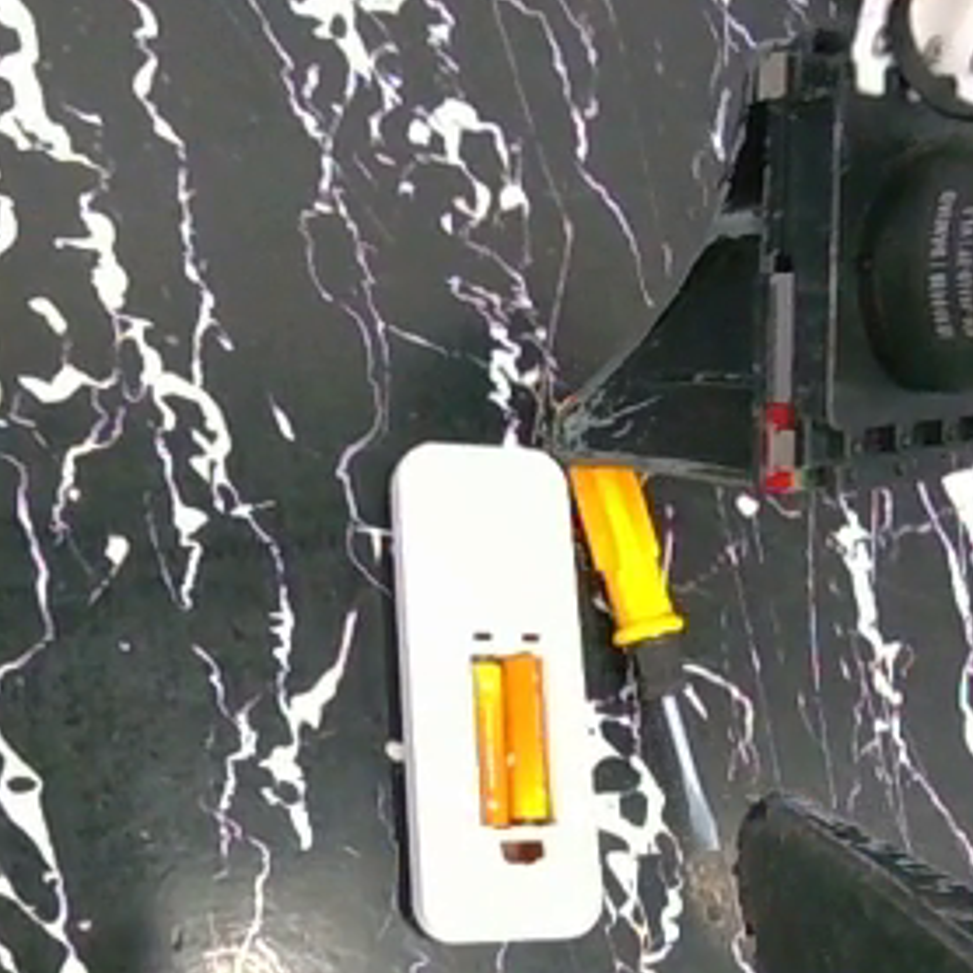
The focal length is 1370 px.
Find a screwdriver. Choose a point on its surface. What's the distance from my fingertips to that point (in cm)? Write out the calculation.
Where the fingertips would meet: at (340, 816), depth ≈ 14.9 cm
Screwdriver: at (614, 505), depth ≈ 38.0 cm
Forward = object depth - fingertip depth = 38.0 - 14.9 = 23.1 cm
Right of the fingertips ≈ 7.3 cm
Down from the fingertips ≈ -5.6 cm
Total distance = √(forward² + right² + down²) = √(23.1² + 7.3² + (-5.6)²) = 24.9 cm
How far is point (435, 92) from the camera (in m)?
0.42
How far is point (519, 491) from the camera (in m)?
0.37
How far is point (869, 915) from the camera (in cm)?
11.1
